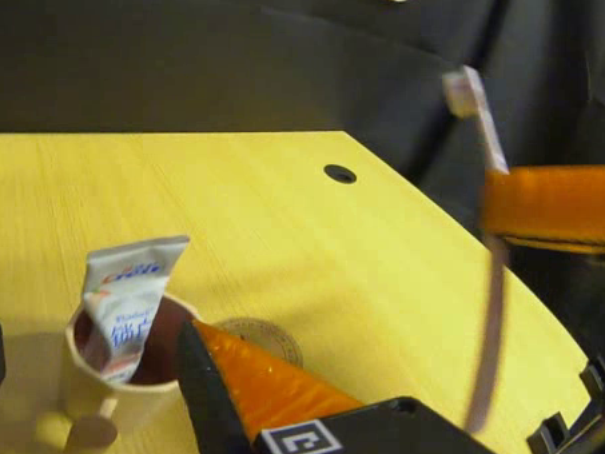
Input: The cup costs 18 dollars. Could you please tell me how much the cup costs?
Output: 18 dollars
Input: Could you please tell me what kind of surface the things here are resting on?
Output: A light yellow wooden table
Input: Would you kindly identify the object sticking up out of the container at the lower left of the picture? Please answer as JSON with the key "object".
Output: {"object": "white toothpaste tube"}
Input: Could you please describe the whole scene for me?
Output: A light yellow wooden table stands in front of a dark backdrop, with a beige cup holding a white toothpaste tube at the lower left and a round coaster behind it. On the right, a blurry toothbrush is held up near an orange gripper finger, and another orange finger reaches in from the bottom.
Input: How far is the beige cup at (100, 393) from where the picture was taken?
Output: 7.2 in
